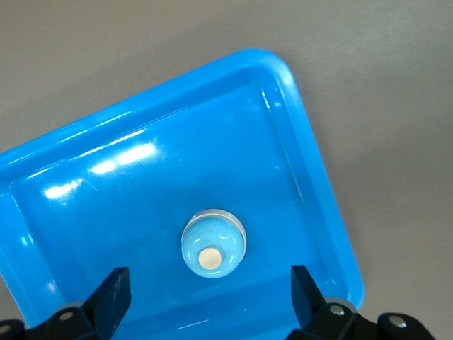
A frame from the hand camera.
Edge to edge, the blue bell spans 0.06 metres.
